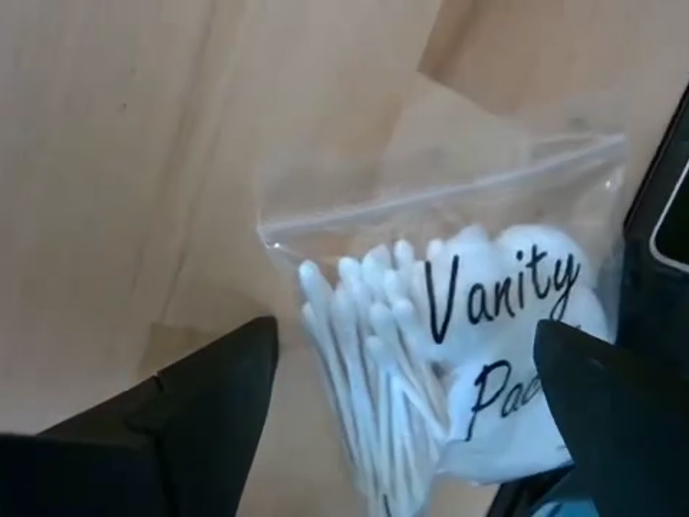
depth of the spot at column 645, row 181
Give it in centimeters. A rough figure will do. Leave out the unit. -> 15
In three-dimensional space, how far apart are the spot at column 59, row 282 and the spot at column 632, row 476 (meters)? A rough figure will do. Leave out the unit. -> 0.11
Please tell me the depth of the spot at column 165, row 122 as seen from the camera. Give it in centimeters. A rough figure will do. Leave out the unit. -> 9
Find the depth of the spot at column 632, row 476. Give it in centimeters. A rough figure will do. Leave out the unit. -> 7
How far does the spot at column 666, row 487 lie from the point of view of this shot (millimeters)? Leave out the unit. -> 62
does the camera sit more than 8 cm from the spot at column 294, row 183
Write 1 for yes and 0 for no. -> 1
